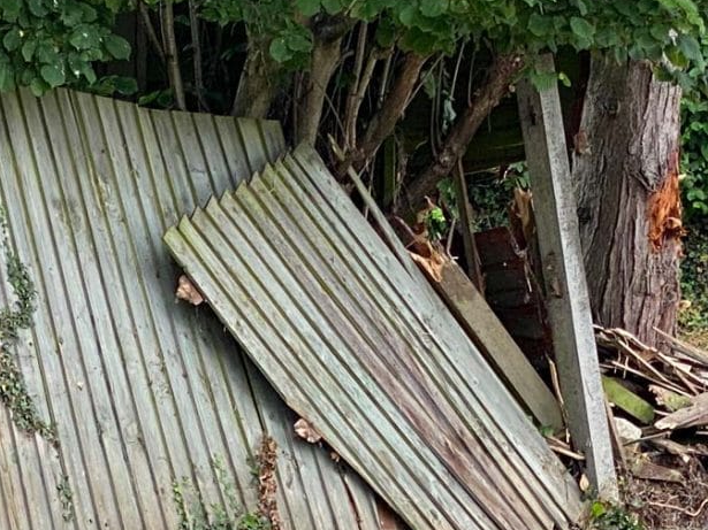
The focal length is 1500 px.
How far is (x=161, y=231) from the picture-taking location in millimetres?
7330

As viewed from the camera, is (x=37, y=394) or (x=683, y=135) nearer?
(x=37, y=394)

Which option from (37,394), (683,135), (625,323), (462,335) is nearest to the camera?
(37,394)

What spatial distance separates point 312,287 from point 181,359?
32.3 inches

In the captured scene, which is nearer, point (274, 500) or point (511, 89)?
point (274, 500)

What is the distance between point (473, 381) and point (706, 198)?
10.1m

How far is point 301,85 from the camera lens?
26.5ft

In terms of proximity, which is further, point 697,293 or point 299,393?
point 697,293

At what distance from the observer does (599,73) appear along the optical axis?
9623 millimetres

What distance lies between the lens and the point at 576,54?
949 cm

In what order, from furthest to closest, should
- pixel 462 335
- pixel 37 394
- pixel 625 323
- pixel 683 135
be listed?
pixel 683 135 > pixel 625 323 > pixel 462 335 > pixel 37 394

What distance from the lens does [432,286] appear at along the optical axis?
825cm

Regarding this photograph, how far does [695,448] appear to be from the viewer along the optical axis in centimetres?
883

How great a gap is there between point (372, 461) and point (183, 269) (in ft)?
4.26

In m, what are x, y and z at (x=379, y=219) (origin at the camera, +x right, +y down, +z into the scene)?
(0.14, -0.25, 8.15)

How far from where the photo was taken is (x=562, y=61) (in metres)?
9.65

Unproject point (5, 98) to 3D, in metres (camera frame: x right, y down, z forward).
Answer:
(-1.65, -0.79, 7.08)

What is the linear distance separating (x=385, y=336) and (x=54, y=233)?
1.79 metres

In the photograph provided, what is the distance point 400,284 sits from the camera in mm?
7943

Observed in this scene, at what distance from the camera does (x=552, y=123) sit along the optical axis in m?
8.25

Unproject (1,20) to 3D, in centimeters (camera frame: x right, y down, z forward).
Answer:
(-164, -114, 695)

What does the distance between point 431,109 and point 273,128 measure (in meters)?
1.38

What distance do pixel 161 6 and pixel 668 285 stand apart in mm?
3847
